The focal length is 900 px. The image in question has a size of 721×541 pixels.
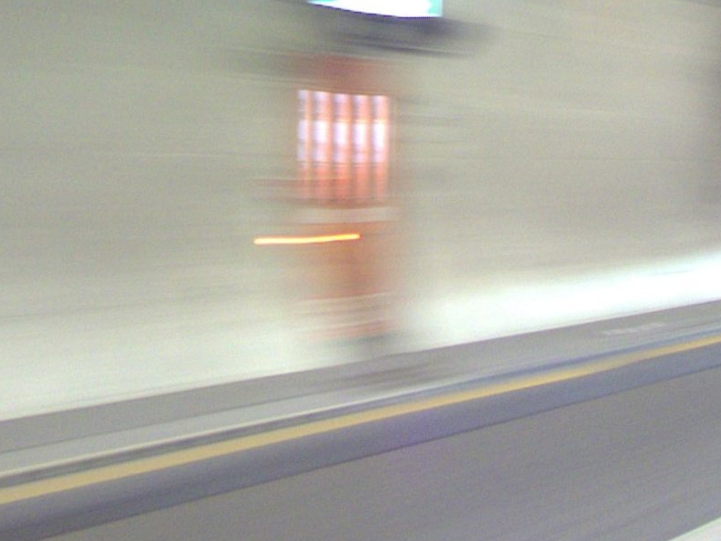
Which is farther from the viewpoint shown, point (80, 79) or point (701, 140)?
point (701, 140)

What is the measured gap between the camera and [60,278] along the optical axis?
5.41m

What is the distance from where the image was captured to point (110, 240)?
5587 millimetres

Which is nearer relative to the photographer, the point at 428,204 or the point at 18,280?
the point at 18,280

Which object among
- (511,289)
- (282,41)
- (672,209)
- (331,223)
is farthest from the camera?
(672,209)

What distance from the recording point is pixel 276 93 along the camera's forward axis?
6.23 m

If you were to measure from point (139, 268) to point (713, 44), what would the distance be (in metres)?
6.48

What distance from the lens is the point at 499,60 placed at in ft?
24.2

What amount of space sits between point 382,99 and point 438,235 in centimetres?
112

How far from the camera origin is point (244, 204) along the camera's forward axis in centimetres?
610

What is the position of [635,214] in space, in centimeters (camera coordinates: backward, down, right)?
(-845, -50, 264)

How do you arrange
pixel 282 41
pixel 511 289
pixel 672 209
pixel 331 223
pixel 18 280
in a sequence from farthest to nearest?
1. pixel 672 209
2. pixel 511 289
3. pixel 331 223
4. pixel 282 41
5. pixel 18 280

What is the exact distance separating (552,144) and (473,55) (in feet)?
3.90

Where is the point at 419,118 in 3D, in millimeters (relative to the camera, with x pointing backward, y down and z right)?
(-6942, -1138, 460)

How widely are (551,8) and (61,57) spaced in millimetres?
4158

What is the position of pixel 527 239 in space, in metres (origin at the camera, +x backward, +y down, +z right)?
(-7.56, -0.25, 1.42)

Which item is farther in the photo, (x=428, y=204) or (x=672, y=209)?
(x=672, y=209)

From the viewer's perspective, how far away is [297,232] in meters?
6.35

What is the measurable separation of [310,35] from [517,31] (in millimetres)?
2058

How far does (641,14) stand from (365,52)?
325cm

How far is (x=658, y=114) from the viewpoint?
871 cm

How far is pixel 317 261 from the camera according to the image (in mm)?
6367

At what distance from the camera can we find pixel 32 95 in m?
5.33
